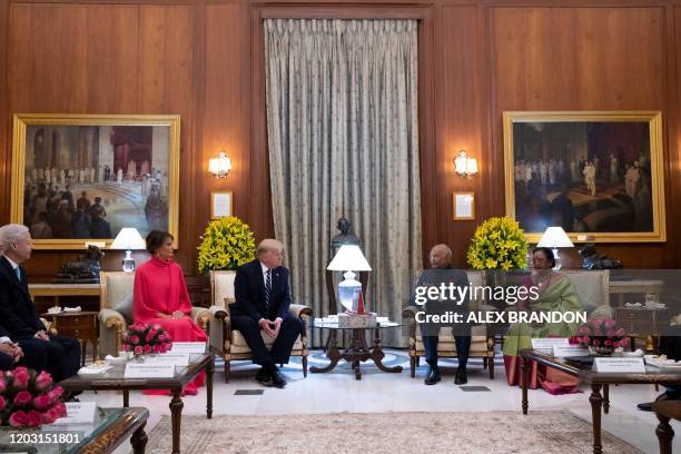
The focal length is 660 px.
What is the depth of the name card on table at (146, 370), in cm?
380.5
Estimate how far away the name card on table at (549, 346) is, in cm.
470.3
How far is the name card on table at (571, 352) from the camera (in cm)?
436.7
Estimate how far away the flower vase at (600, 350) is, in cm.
416.4
